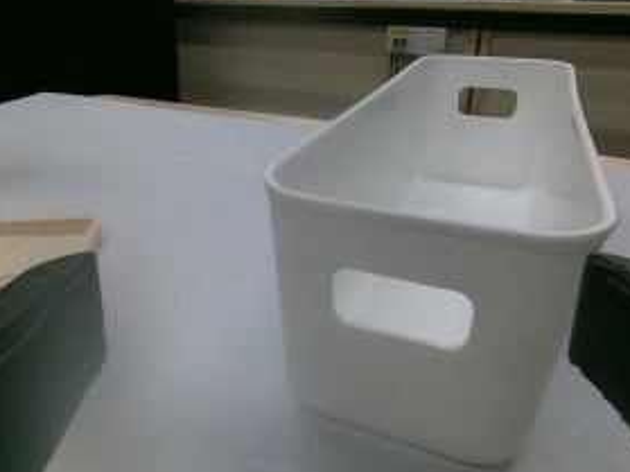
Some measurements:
1. After spinning the image a full circle, would the white bin near [475, 179] lie left or right of centre?
right
2. To tow the white bin near [475, 179] closer to the centre of the photo, which side of it should the rope be tied to, left or right?
left
